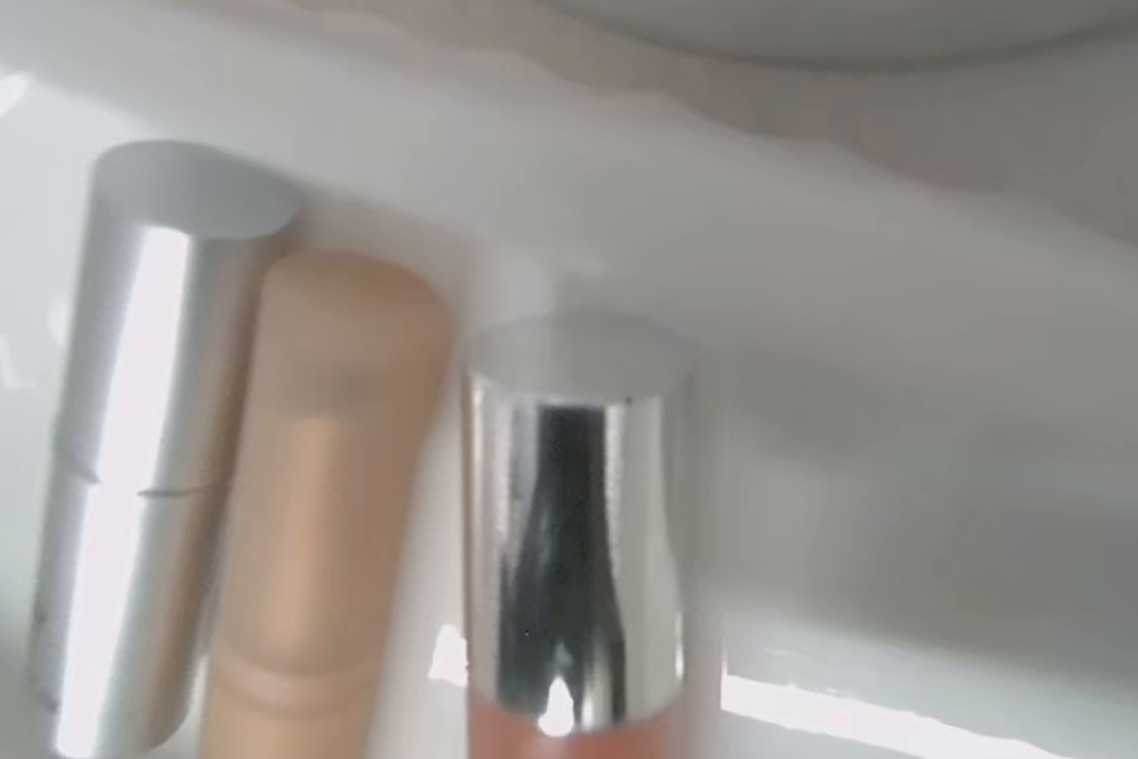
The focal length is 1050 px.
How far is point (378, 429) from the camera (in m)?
0.119
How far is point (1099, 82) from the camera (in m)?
0.088
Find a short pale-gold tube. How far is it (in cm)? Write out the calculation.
Pixel: (354, 324)
Endpoints: (223, 560), (394, 587)
Size in pixels = √((394 - 223)² + (587 - 560)²) = 173 px
Actual size ≈ 2.1 cm
Depth = focal length × actual size / size in pixels = 1050 × 2.1 / 173 = 12.7 cm
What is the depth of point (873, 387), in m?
0.103
